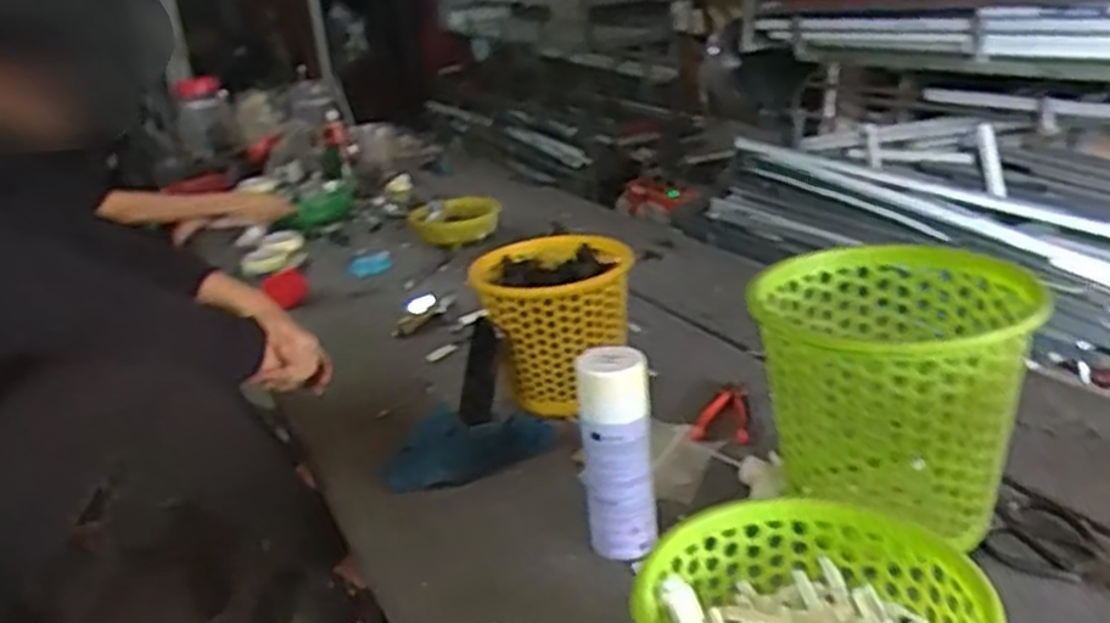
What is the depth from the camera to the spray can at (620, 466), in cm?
88.4
